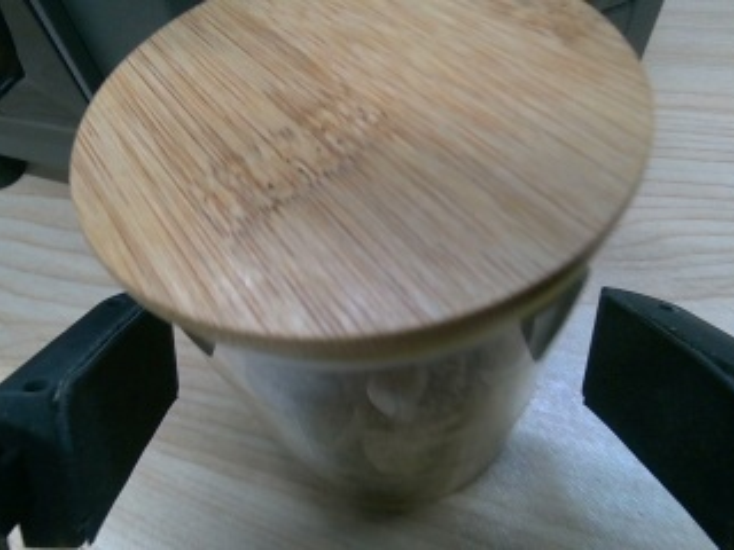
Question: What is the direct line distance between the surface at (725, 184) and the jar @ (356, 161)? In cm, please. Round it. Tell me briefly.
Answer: The surface at (725, 184) and the jar @ (356, 161) sit about 15 cm from each other.

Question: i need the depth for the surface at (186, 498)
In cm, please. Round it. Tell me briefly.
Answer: The estimated depth of the surface at (186, 498) from the camera is 12 cm.

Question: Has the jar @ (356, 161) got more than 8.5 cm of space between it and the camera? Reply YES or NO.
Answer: NO.

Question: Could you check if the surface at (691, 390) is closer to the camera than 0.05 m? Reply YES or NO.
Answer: NO.

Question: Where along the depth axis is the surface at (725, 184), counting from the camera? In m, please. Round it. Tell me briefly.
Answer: The z-distance from the camera to the surface at (725, 184) is 0.16 m.

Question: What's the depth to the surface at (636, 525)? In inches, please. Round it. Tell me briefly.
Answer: From the viewpoint of this photo, the surface at (636, 525) is 4 in away.

